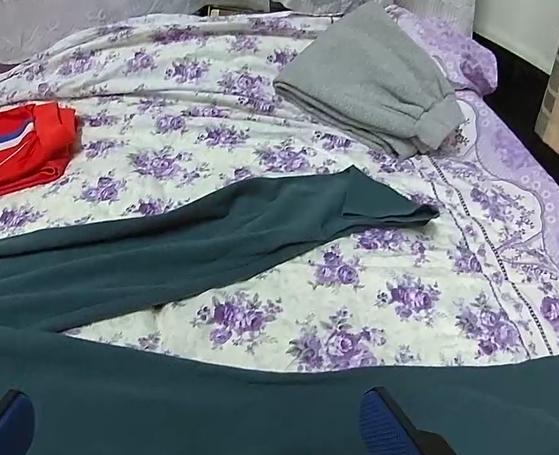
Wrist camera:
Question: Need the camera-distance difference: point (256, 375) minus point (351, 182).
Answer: roughly -188 mm

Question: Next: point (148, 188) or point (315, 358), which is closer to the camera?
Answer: point (315, 358)

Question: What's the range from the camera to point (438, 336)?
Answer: roughly 325 mm

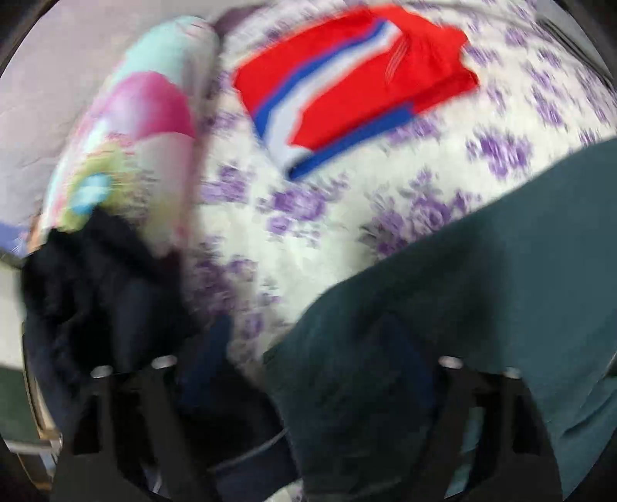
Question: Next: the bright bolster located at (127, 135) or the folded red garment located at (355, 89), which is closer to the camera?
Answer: the bright bolster

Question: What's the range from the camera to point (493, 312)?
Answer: roughly 94 mm

